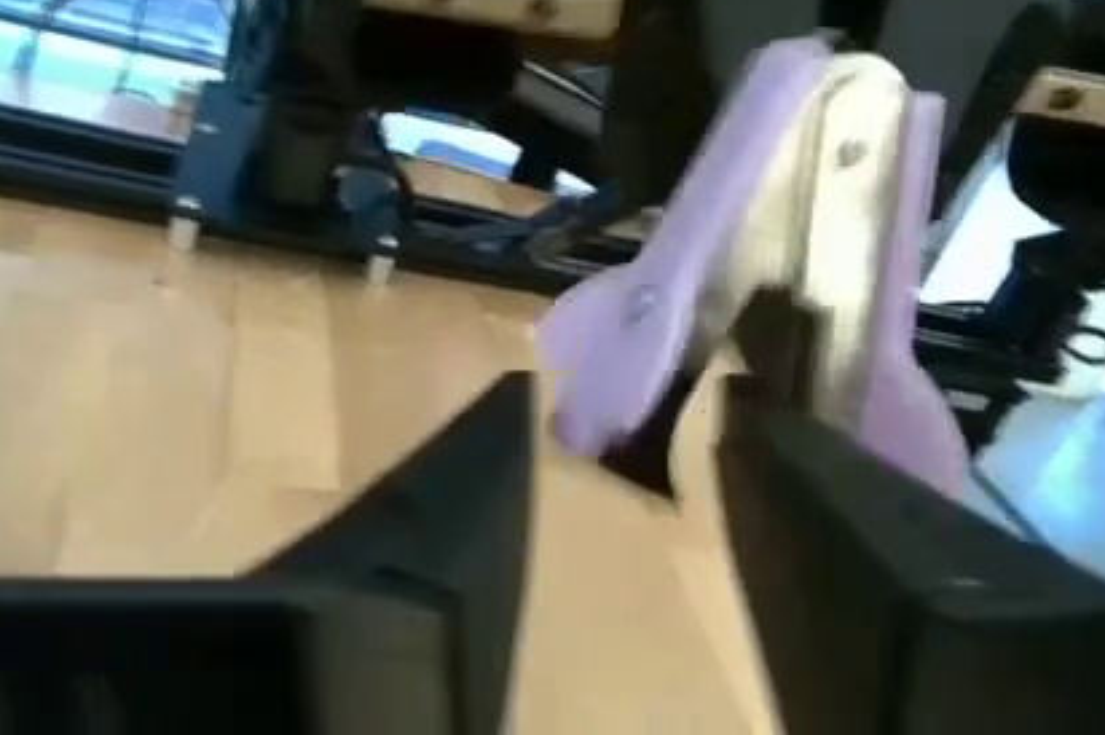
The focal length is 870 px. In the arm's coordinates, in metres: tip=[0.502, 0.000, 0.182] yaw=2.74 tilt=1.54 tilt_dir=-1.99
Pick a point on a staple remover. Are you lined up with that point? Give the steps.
Staple remover: pixel (776, 253)
Going straight down, the gripper lands at: (622, 412)
Gap right in the image ≈ 0.011 m
Gap up in the image ≈ 0.005 m
Image right, in the arm's axes = (cos(yaw), sin(yaw)) = (cos(2.74), sin(2.74)) = (-0.920, 0.391)
Image up, in the arm's axes = (-sin(yaw), cos(yaw)) = (-0.391, -0.920)
Move = gap right × image right + gap up × image up = 0.011 × (-0.920, 0.391) + 0.005 × (-0.391, -0.920) = (-0.012, 0.000) m
Goal = tip + move = (0.502, 0.000) + (-0.012, 0.000) = (0.490, 0.000) m
Length of the move = √((-0.012)² + 0.000²) = 0.012 m
Lined up (within 0.02 m)? 0.012 < 0.02, so yes
